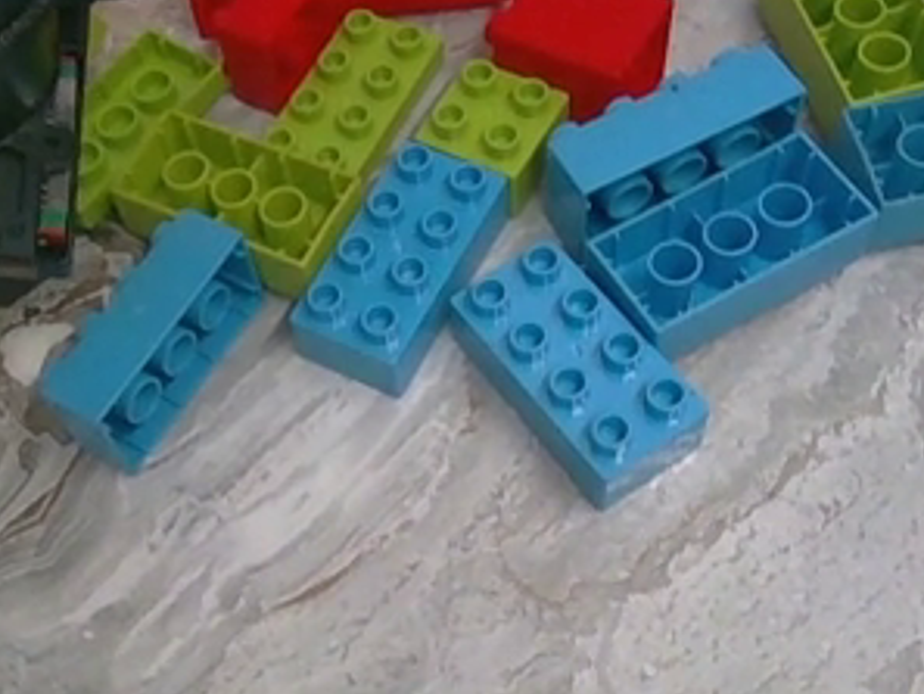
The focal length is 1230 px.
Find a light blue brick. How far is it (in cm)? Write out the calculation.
Position in the image: (427, 225)
Edge pixels: (337, 371), (462, 162)
Size in the image = √((462 − 337)² + (371 − 162)²) = 244 px
Real size ≈ 6.5 cm
Distance = focal length × real size ÷ size in the image = 1230 × 6.5 ÷ 244 = 32.8 cm
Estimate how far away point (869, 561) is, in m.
0.285
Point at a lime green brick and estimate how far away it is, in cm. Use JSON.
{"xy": [841, 7], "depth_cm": 32.9}
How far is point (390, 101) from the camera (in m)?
0.355
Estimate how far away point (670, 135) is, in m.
0.306
